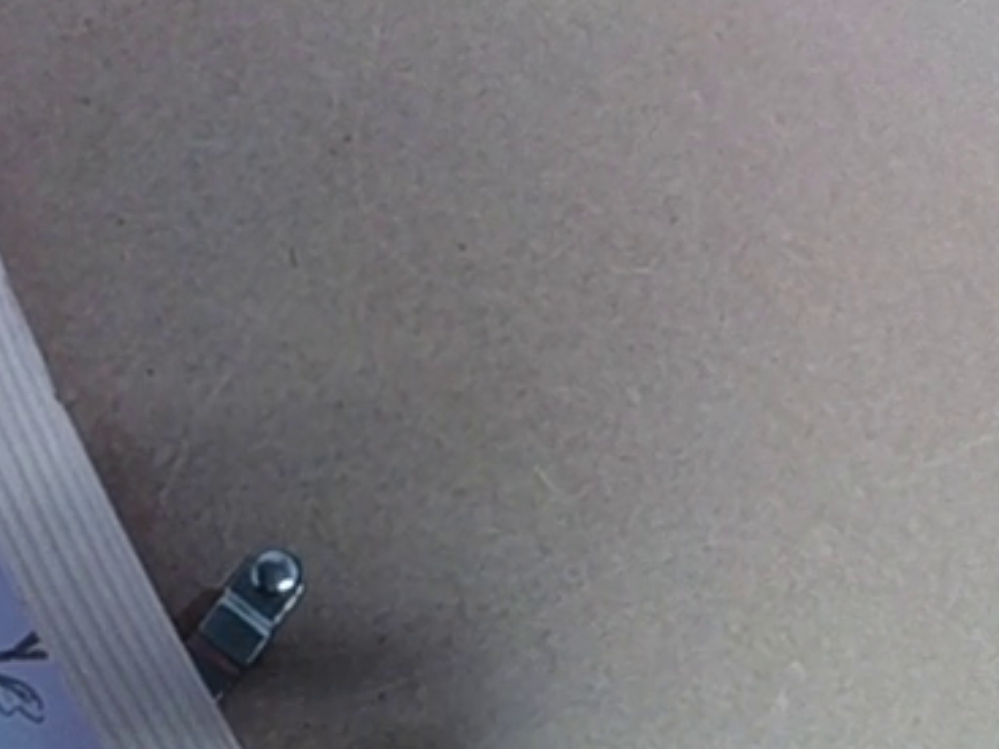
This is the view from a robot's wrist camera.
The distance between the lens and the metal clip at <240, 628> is 11.8 cm.
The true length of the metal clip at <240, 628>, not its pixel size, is 2.0 cm.
